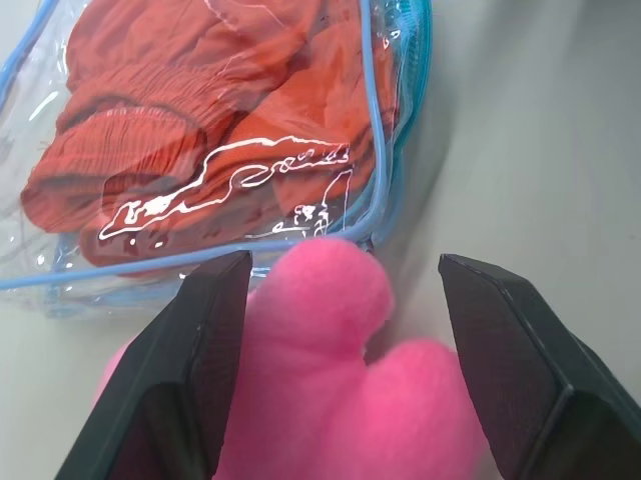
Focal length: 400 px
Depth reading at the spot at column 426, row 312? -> 122 mm
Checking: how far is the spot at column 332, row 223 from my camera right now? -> 132 mm
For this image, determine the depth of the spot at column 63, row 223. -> 160 mm
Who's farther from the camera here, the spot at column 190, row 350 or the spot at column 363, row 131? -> the spot at column 363, row 131
